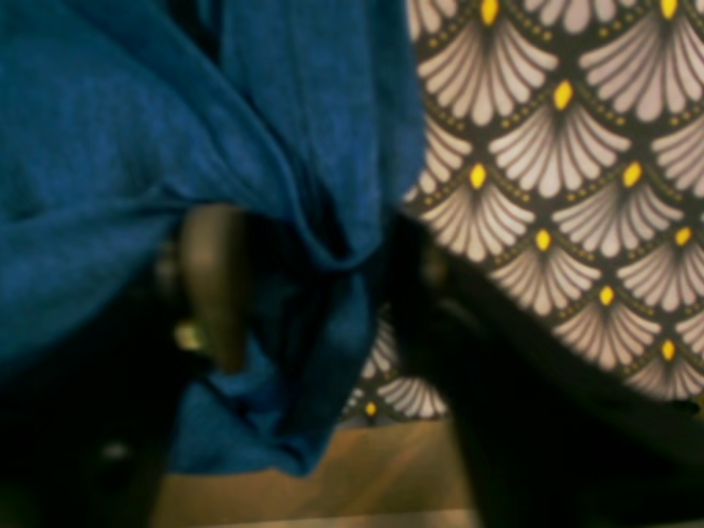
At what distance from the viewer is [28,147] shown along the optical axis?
0.282 feet

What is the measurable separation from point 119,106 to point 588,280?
5.28 inches

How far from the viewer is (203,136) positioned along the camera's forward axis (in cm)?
8.8

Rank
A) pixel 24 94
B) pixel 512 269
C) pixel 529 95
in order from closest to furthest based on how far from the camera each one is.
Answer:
pixel 24 94, pixel 529 95, pixel 512 269

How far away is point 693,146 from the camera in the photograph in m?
0.110

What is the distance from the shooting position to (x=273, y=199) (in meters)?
0.091

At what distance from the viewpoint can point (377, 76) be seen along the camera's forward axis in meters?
0.087

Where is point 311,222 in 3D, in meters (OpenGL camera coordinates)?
(-0.010, 0.010, -0.093)

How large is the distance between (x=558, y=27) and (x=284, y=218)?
0.252 feet

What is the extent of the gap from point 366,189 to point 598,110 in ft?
0.208

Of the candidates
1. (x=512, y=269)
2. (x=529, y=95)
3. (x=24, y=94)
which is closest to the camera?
(x=24, y=94)

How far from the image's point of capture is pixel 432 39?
0.096 metres

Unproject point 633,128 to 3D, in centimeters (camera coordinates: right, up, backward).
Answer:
(7.1, 3.4, -10.7)

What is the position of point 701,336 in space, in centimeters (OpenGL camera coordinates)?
(10.9, -2.3, -13.5)

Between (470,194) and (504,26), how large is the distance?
40mm

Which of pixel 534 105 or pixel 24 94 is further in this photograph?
pixel 534 105

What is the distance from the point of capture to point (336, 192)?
0.090 meters

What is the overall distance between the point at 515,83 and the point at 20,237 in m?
0.124

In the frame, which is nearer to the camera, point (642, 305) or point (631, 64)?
point (631, 64)

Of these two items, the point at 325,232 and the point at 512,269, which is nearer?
the point at 325,232

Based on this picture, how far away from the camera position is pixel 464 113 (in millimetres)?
104

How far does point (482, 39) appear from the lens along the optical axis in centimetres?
9.6
